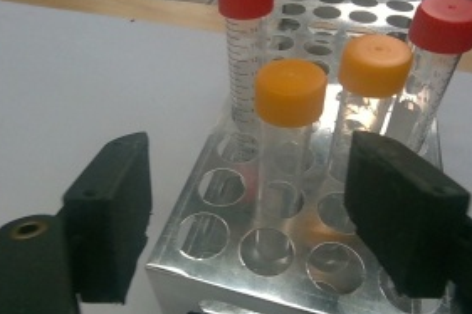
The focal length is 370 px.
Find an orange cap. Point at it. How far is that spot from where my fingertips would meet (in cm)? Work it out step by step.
Where the fingertips would meet: pixel (251, 184), depth ≈ 11.2 cm
Orange cap: pixel (291, 79), depth ≈ 10.2 cm
Forward = object depth − fingertip depth = 10.2 − 11.2 = -1.0 cm
Right of the fingertips ≈ 1.0 cm
Down from the fingertips ≈ -3.0 cm
Distance = √(forward² + right² + down²) = √((-1.0)² + 1.0² + (-3.0)²) = 3.3 cm
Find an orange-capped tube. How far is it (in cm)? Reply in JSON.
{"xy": [375, 62], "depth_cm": 10.7}
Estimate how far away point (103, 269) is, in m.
0.07
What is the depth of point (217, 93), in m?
0.31
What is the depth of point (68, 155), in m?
0.26
